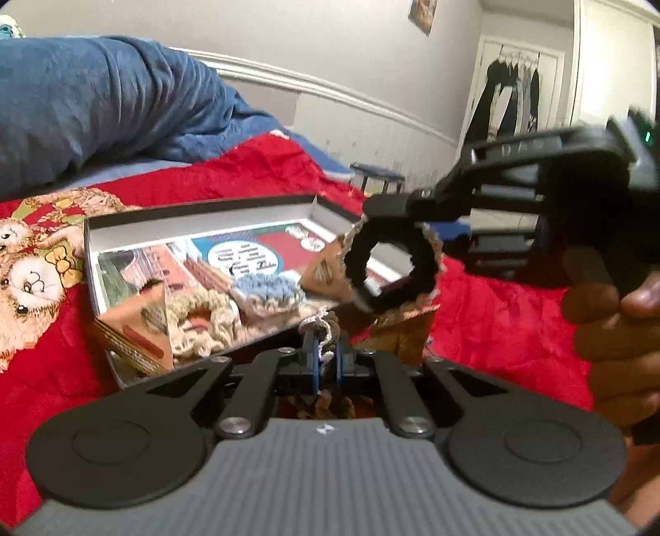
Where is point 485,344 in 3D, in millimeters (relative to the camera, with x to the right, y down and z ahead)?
(150, 78, 257)

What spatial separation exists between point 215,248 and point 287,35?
129.2 centimetres

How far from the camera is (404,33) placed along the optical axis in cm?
157.7

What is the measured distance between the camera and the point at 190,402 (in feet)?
0.21

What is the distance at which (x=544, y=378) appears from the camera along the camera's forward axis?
0.668ft

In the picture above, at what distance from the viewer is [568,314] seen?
12.0 cm

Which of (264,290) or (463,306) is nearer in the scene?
(264,290)

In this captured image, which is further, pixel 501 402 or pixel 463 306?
pixel 463 306

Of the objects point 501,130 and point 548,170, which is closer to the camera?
point 548,170

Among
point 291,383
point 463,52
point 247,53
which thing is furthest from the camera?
point 463,52

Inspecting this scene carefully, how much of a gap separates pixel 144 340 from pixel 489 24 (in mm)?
3730

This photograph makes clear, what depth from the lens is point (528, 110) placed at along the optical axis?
216.9 cm

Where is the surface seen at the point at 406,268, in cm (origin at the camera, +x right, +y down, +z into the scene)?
(9.6, 0.7, 36.2)

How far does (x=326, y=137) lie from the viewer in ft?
5.13

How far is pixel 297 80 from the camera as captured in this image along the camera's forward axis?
1.27 metres

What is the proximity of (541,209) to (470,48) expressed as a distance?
3.21 metres

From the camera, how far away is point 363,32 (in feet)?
4.50

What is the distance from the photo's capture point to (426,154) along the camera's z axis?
94.96 inches

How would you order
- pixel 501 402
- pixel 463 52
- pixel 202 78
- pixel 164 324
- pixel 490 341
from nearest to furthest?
pixel 501 402, pixel 164 324, pixel 490 341, pixel 202 78, pixel 463 52

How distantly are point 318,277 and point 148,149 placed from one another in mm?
643

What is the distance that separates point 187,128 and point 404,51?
1697mm

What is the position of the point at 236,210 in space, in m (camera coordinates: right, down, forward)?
(-0.111, -0.065, 0.365)

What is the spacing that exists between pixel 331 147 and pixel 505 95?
6.798ft
